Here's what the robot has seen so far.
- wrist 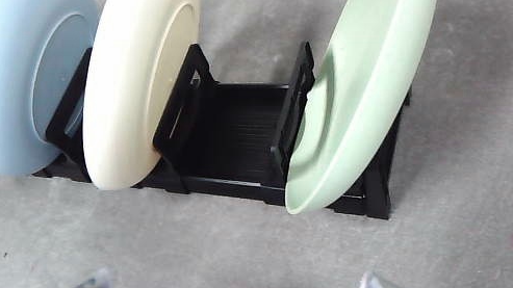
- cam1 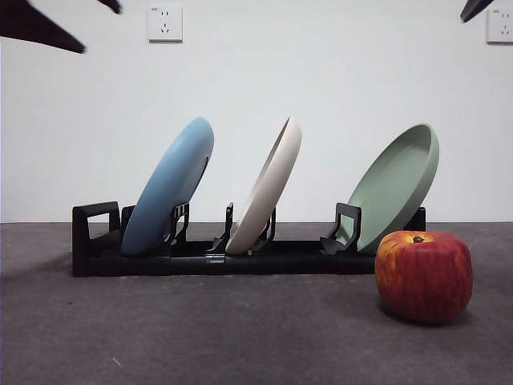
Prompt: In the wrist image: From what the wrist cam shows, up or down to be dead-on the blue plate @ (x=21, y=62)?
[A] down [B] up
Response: B

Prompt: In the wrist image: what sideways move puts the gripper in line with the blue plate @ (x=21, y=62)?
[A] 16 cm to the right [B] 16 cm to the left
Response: B

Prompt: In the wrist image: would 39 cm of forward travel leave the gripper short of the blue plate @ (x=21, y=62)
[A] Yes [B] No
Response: B

